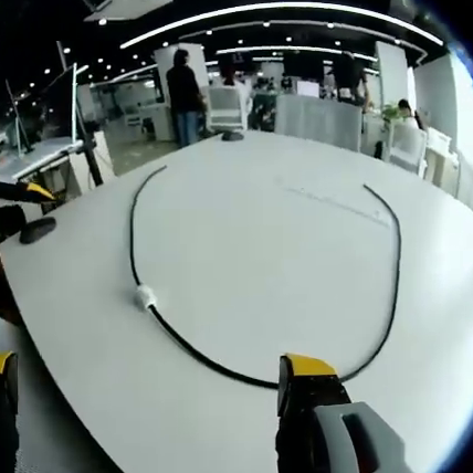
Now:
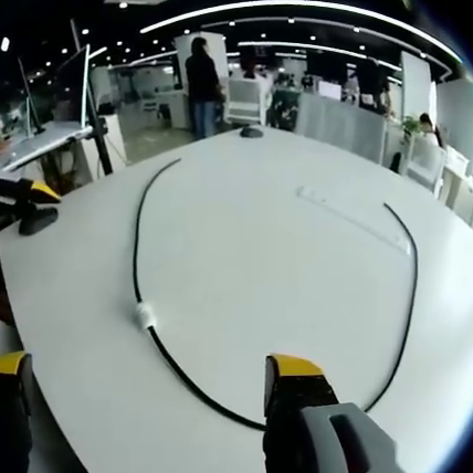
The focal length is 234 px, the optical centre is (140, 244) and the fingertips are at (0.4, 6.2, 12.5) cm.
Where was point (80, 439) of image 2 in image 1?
[94, 420]
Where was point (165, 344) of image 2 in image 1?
[165, 318]
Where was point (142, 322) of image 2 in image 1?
[143, 303]
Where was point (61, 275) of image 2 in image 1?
[64, 274]
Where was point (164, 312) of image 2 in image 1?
[162, 293]
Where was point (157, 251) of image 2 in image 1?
[152, 244]
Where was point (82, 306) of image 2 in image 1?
[85, 297]
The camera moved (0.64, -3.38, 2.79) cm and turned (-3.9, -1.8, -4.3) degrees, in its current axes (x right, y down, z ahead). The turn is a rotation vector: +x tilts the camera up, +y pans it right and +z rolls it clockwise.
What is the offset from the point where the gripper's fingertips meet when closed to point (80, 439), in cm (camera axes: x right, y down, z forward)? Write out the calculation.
Match in image 1: (94, 420)
Lens distortion: too large to triangulate
Estimated depth ≈ 16.3 cm
Right of the camera ≈ -5.9 cm
Down from the camera ≈ 18.9 cm
From the fingertips = (right, down, depth) − fingertips = (-5.9, 18.9, 16.3) − (0.4, 6.2, 12.5) = (-6.3, 12.7, 3.8) cm
Between the fingers? no
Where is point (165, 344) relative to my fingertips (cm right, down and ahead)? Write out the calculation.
Match in image 1: (165, 318)
Lens distortion: small
Corrected for the turn = (165, 318) rotated by (3.9, 1.8, 4.3) degrees = (167, 303)
Parallax in y = 303 − 344 = -41 px
Pixels from centre = 303 − 244 = 59 px
Depth = (focal length × move down − pixels from centre × move ahead) / parallax = (234 × (-3.38) − 59 × 2.79) / (-41) = (-790.92 − 164.61) / (-41) = -955.53 / (-41) = 23.3 cm
Right of the camera ≈ 2.7 cm
Down from the camera ≈ 10.6 cm
From the fingertips = (right, down, depth) − fingertips = (2.7, 10.6, 23.3) − (0.4, 6.2, 12.5) = (2.3, 4.4, 10.8) cm
Between the fingers? no
